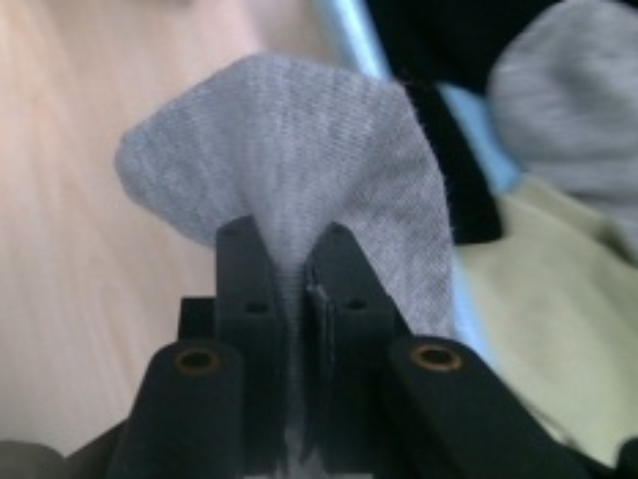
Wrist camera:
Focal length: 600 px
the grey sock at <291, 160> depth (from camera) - 11.4 cm
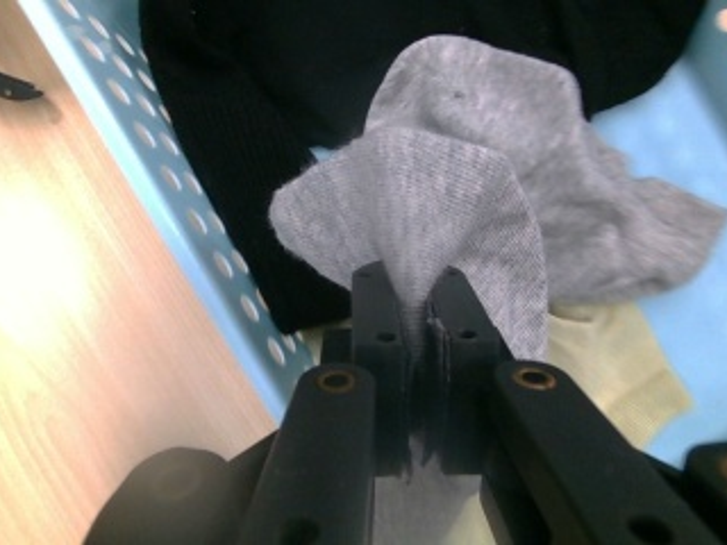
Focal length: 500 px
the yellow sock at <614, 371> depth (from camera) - 20.4 cm
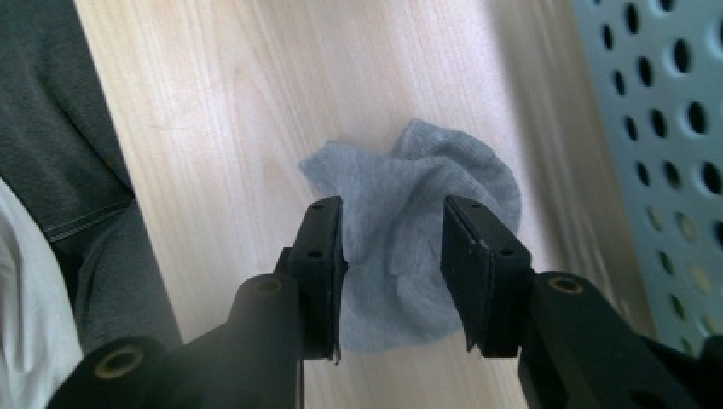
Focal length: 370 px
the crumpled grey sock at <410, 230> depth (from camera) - 13.2 cm
